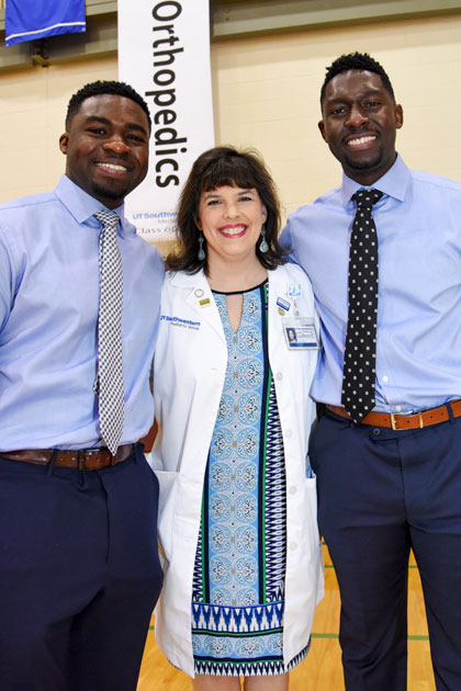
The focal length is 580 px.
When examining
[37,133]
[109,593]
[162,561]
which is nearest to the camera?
[109,593]

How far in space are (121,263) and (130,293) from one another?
0.33 ft

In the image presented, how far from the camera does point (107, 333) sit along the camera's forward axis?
5.10 feet

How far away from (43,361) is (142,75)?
379 cm

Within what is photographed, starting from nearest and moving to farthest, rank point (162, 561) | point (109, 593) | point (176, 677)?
point (109, 593) < point (162, 561) < point (176, 677)

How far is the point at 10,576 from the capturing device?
4.53 ft

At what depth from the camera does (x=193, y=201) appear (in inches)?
80.0

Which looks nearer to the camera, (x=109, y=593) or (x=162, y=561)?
(x=109, y=593)

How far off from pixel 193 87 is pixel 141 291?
129 inches

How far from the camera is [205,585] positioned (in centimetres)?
176

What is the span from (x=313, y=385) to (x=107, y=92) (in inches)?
43.9

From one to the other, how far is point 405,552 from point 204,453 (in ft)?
2.25

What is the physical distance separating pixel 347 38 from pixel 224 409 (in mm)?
4026

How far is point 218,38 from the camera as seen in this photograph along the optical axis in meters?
4.80

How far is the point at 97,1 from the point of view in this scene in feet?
16.0

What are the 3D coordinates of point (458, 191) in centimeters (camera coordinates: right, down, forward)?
(72, -49, 183)

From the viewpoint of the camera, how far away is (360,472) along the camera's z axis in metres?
1.72

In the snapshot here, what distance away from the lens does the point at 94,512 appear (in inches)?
58.6

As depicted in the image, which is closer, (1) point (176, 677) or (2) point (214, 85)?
(1) point (176, 677)

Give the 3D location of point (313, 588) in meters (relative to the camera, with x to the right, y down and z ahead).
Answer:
(0.26, 0.76, 1.82)

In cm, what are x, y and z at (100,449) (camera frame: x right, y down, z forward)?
(-34, 27, 154)

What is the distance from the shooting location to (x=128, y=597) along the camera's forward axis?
5.15 ft

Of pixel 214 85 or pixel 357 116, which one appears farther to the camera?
pixel 214 85
